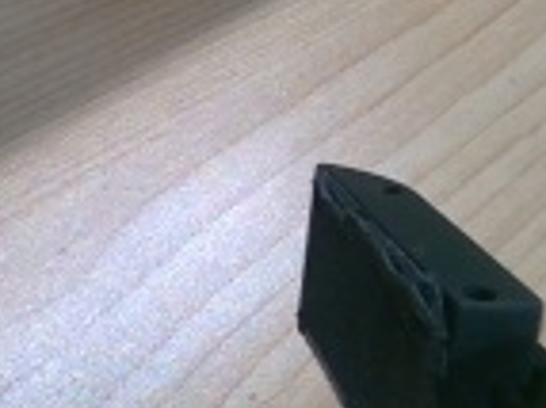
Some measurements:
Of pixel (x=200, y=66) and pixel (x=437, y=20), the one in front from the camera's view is pixel (x=200, y=66).
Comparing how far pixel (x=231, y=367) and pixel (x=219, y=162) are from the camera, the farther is pixel (x=219, y=162).
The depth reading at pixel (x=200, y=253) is 0.164 m.
